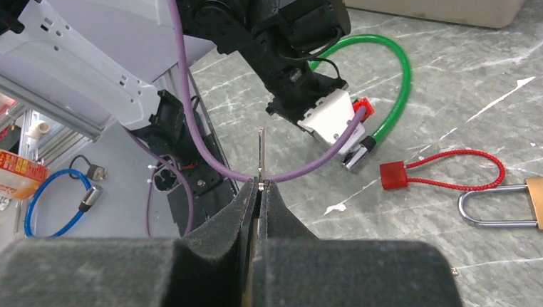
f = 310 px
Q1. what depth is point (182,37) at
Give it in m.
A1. ~0.299 metres

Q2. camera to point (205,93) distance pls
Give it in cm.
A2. ~68.2 centimetres

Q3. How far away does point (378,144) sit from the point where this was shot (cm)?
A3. ~44.9 centimetres

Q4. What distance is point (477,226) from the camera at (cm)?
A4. ~35.2 centimetres

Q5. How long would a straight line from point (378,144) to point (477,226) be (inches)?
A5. ~6.3 inches

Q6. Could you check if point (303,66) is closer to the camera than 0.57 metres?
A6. yep

